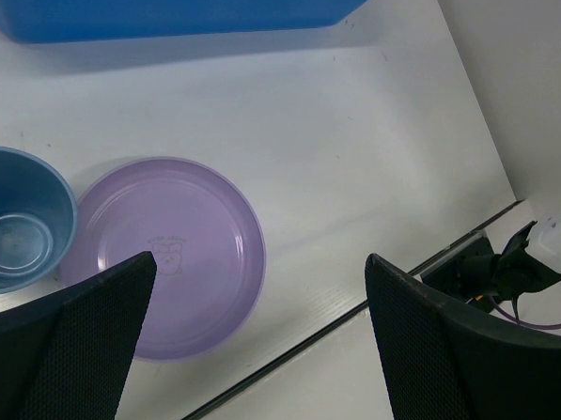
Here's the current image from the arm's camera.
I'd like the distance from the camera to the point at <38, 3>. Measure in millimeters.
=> 290 mm
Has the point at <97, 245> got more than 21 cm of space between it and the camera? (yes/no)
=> yes
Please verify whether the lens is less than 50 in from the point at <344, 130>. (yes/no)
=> yes
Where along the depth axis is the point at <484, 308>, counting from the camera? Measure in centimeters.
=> 61.0 cm
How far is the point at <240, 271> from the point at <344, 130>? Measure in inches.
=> 10.5 in
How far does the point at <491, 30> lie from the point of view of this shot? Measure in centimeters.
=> 72.0 cm
